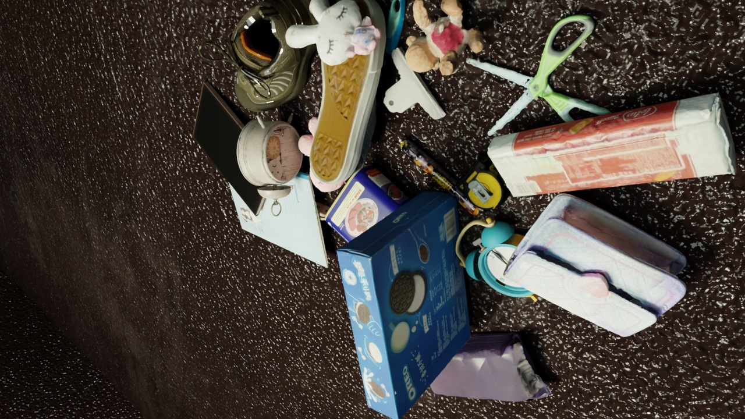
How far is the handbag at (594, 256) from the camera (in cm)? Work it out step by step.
Edge pixels: (530, 227), (676, 303)
Real span ≈ 18.3 cm
Span in pixels = √((676 - 530)² + (303 - 227)²) = 165 px
Focal length ≈ 530 px
Distance from the camera = focal length × real span / span in pixels = 530 × 18.3 / 165 = 58.8 cm
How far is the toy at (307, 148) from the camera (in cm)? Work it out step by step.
Edge pixels: (309, 121), (338, 188)
Real span ≈ 11.0 cm
Span in pixels = √((338 - 309)² + (188 - 121)²) = 73 px
Distance from the camera = focal length × real span / span in pixels = 530 × 11.0 / 73 = 79.9 cm
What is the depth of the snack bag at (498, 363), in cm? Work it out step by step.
Edge pixels: (430, 387), (548, 387)
Real span ≈ 17.8 cm
Span in pixels = 548 - 430 = 118 px
Distance from the camera = focal length × real span / span in pixels = 530 × 17.8 / 118 = 79.9 cm
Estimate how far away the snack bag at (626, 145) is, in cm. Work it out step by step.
Edge pixels: (494, 165), (731, 132)
Real span ≈ 24.2 cm
Span in pixels = √((731 - 494)² + (165 - 132)²) = 239 px
Distance from the camera = focal length × real span / span in pixels = 530 × 24.2 / 239 = 53.7 cm
